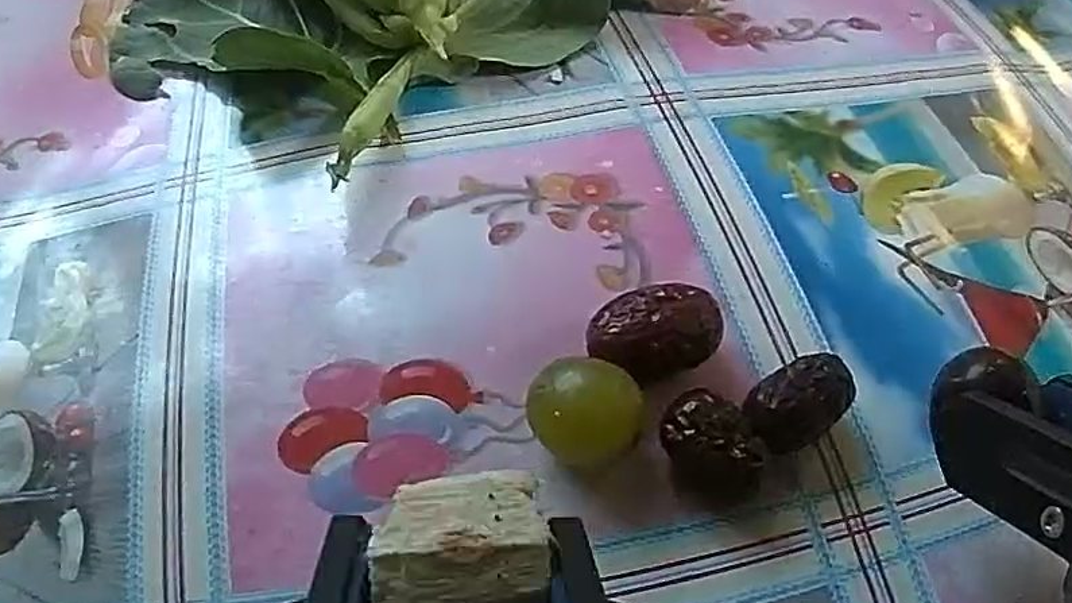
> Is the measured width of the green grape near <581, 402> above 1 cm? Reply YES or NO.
YES
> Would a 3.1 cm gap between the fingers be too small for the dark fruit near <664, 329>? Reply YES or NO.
NO
